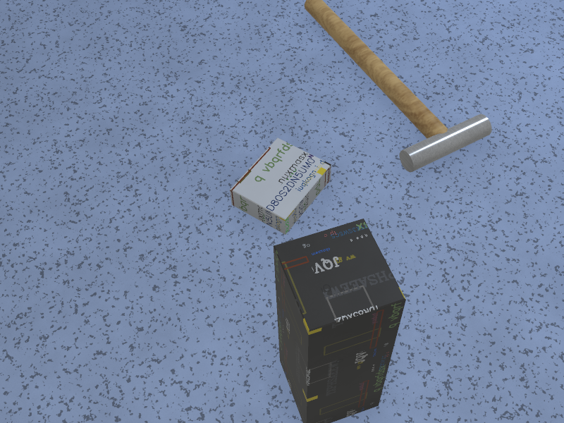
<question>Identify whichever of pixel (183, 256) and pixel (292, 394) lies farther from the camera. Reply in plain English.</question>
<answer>Pixel (183, 256), by depth.</answer>
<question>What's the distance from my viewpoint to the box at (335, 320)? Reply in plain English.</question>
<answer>I'd say 44.4 centimetres.</answer>
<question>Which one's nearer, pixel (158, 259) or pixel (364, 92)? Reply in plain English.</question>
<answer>Pixel (158, 259) is closest.</answer>
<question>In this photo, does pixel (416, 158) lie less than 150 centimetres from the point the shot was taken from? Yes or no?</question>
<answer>yes</answer>
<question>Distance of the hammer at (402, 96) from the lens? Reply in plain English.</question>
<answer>Approximately 80.8 centimetres.</answer>
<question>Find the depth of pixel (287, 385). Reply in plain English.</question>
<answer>Depth: 62.5 centimetres.</answer>
